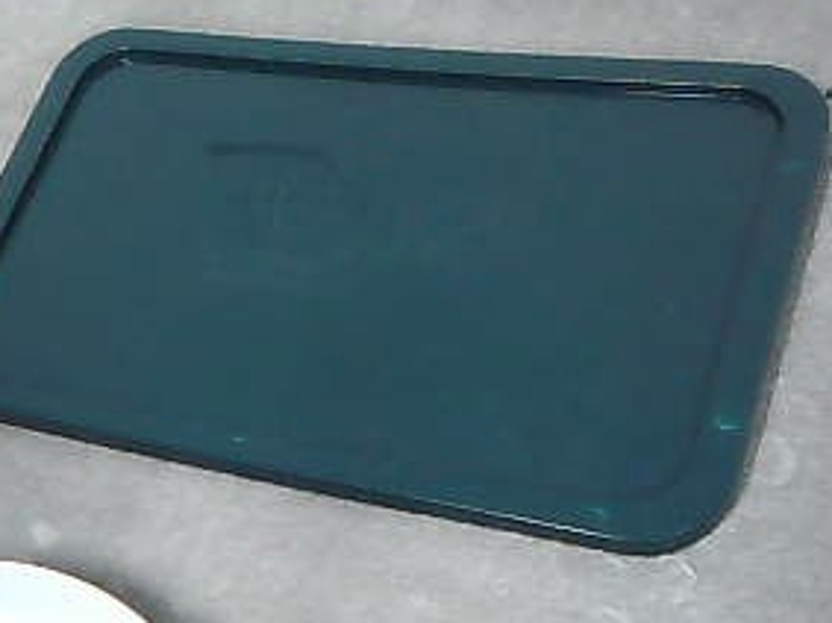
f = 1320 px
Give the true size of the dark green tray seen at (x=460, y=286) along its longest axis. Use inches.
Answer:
10.3 in
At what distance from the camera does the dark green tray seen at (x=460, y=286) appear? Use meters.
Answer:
0.400 m
